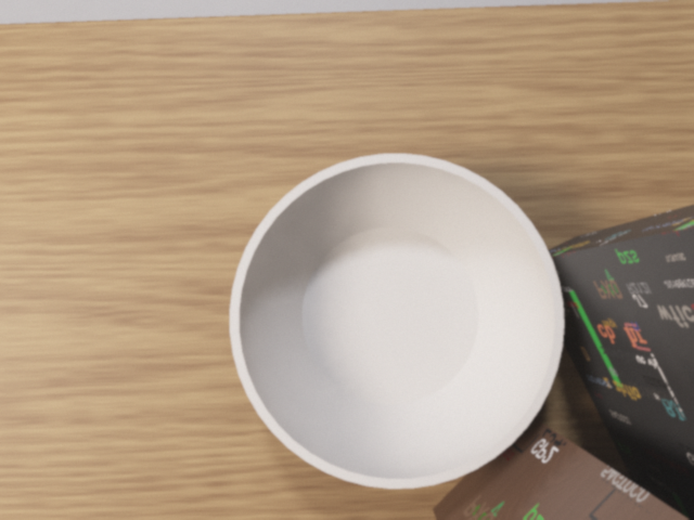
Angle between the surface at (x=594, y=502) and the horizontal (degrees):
90
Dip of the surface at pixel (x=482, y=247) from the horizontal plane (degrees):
50
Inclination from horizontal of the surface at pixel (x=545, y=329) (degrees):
75
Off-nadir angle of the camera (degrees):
4
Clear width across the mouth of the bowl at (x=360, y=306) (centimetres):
13.1
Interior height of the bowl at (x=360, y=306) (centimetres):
3.7
